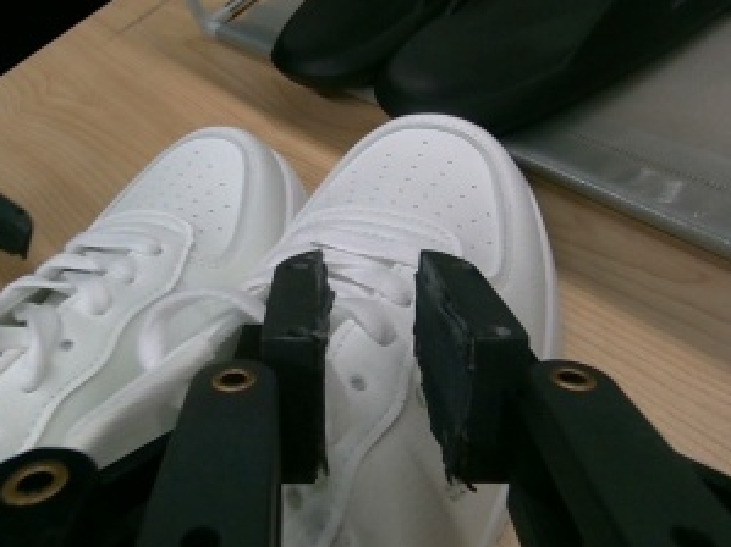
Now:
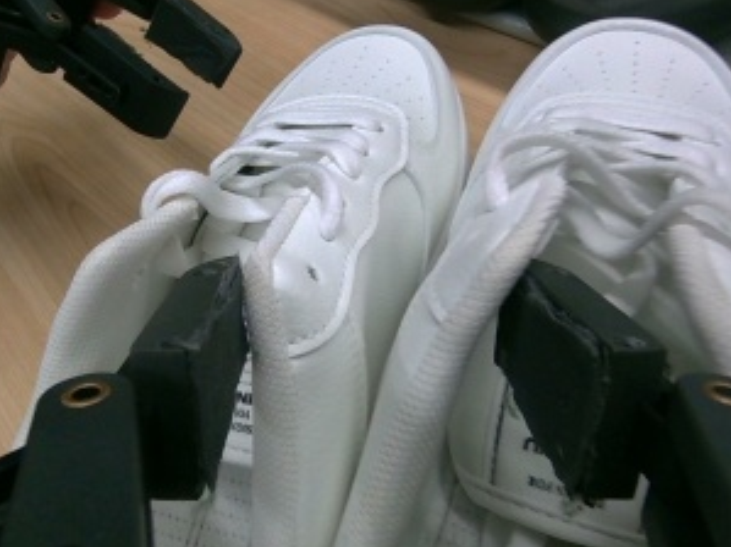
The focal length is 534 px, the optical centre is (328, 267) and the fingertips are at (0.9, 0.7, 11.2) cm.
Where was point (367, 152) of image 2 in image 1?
[133, 279]
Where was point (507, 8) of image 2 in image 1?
[373, 84]
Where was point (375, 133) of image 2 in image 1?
[151, 256]
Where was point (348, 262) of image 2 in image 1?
[46, 409]
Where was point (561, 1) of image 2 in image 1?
[401, 84]
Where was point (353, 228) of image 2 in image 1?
[68, 371]
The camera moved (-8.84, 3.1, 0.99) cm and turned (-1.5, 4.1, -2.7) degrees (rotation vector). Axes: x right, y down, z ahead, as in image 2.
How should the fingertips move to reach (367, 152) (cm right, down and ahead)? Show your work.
Same point in image 1: (133, 279)
Lens distortion: small
Without the rotation = (133, 279) rotated by (1.5, -4.1, 2.7) degrees = (88, 255)
Disparity in x = 88 - 367 = -279 px
Pixels from centre = 88 - 328 = -240 px
Depth = (focal length * move right - pixels from centre * move ahead) / disparity = (534 * (-8.84) - (-240) * 0.99) / (-279) = (-4720.56 - (-237.6)) / (-279) = -4482.96 / (-279) = 16.1 cm
Right of the camera = (x - centre x) * depth / focal length = (367 - 328) * 16.1 / 534 = 1.2 cm
Down from the camera = (y - centre y) * depth / focal length = (152 - 267) * 16.1 / 534 = -3.5 cm
From the fingertips = (right, down, depth) - fingertips = (1.2, -3.5, 16.1) - (0.9, 0.7, 11.2) = (0.3, -4.2, 4.9) cm
Would the fingertips close on that exact spot? no
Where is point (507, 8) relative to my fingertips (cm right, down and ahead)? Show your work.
Same point in image 1: (373, 84)
Lens distortion: small
Without the rotation = (373, 84) rotated by (1.5, -4.1, 2.7) degrees = (344, 70)
Disparity in x = 344 - 507 = -163 px
Pixels from centre = 344 - 328 = 16 px
Depth = (focal length * move right - pixels from centre * move ahead) / disparity = (534 * (-8.84) - 16 * 0.99) / (-163) = (-4720.56 - 15.84) / (-163) = -4736.4 / (-163) = 29.1 cm
Right of the camera: about 9.8 cm
Down from the camera: about -14.3 cm
From the fingertips = (right, down, depth) - fingertips = (9.8, -14.3, 29.1) - (0.9, 0.7, 11.2) = (8.9, -15.0, 17.9) cm
Would the fingertips close on that exact spot? no
